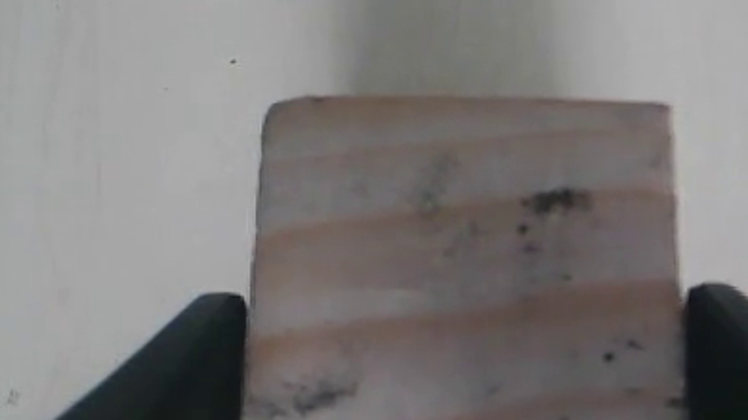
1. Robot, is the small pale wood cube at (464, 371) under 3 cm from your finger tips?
Yes
